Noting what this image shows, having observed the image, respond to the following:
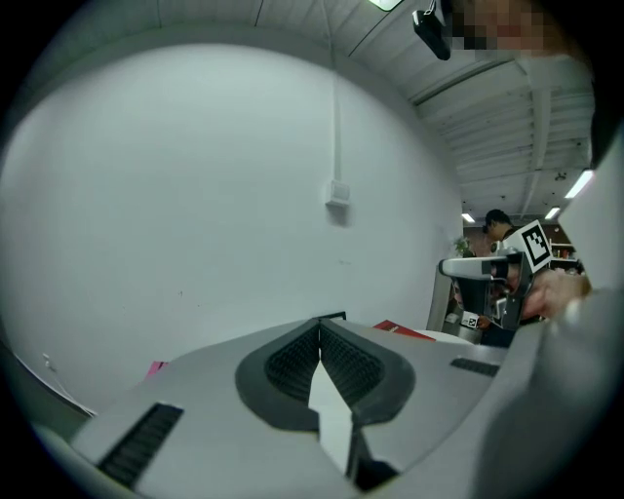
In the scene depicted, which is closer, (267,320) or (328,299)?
(267,320)

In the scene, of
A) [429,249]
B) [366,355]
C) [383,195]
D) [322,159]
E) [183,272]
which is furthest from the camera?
[429,249]

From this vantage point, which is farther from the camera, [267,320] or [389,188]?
[389,188]

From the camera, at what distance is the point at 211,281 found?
39.5 centimetres

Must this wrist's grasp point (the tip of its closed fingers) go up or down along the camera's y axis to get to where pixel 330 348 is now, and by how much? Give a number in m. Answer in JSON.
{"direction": "down", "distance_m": 0.018}

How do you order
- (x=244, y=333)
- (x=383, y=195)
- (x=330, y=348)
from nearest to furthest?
(x=330, y=348), (x=244, y=333), (x=383, y=195)

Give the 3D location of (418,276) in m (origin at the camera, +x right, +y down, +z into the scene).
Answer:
(0.702, 0.187, 0.855)

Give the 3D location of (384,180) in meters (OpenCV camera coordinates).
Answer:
(0.373, -0.357, 0.691)

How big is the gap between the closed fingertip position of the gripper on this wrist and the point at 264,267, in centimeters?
39.2

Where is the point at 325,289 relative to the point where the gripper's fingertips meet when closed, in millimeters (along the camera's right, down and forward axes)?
(36, 108, 447)

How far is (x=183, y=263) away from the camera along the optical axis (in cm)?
35.9

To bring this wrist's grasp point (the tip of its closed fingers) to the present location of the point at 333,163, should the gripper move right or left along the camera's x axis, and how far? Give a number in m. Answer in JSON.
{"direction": "right", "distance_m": 0.076}

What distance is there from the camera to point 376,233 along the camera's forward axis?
0.666 meters

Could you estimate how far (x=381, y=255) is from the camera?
0.685 metres

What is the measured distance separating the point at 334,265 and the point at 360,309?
26.0cm

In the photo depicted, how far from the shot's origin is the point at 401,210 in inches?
29.59

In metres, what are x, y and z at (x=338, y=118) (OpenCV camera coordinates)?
(0.121, -0.627, 0.567)

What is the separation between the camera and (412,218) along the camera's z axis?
2.645 ft

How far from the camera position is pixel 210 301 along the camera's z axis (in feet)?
1.286

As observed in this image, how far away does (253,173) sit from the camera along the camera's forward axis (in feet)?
1.433

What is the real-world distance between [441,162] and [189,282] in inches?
82.44

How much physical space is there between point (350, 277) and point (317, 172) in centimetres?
44.5

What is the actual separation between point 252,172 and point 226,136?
0.551 ft

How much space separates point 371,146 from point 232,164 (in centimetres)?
67.6

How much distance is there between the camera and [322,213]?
1.786 feet

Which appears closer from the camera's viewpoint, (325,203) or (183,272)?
(183,272)

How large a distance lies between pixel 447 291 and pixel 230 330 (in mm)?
1381
